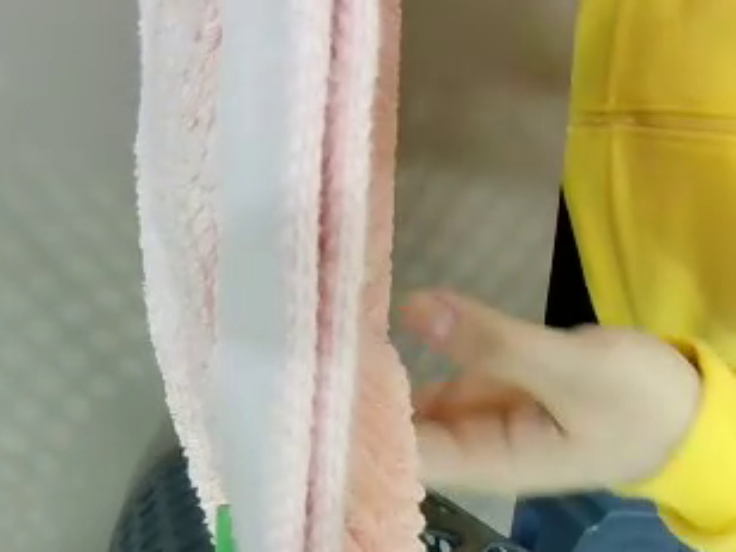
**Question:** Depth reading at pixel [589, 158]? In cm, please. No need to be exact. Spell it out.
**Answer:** fifty-seven centimetres

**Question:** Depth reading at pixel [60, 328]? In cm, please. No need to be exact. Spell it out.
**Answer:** forty-six centimetres

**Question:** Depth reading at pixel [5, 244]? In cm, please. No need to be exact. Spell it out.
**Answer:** forty-four centimetres

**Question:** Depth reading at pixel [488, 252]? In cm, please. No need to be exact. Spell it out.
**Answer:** fifty-five centimetres

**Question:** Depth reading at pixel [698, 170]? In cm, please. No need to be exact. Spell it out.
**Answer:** forty-seven centimetres

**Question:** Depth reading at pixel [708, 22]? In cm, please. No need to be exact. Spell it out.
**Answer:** forty-five centimetres

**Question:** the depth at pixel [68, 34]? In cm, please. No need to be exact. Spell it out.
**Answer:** forty-four centimetres

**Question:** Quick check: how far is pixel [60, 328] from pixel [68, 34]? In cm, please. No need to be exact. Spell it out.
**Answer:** sixteen centimetres

